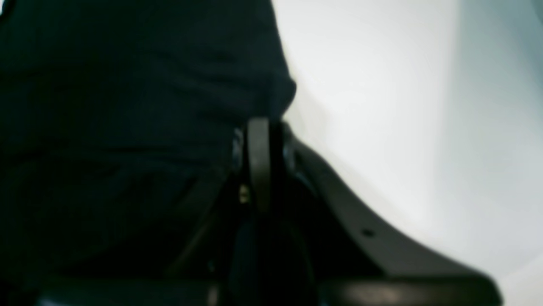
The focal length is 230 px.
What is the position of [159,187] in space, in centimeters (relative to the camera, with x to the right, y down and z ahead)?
(-6.1, 1.8, 12.6)

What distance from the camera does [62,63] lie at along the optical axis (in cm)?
13.7

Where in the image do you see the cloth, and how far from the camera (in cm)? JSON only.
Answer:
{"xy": [128, 106], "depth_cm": 13.4}

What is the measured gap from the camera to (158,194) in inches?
4.96

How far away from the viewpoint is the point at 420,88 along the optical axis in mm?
140

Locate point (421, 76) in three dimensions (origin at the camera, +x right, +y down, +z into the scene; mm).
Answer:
(91, -47, 141)

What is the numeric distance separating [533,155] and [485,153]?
0.097ft

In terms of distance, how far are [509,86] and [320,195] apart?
0.157m

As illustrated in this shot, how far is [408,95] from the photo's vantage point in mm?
140

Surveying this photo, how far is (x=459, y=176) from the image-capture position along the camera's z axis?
13.6cm

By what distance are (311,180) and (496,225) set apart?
0.134m

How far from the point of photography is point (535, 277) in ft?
0.428

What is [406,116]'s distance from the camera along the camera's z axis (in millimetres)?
139

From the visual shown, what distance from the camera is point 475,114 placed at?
0.455 ft

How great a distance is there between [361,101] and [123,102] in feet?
0.458
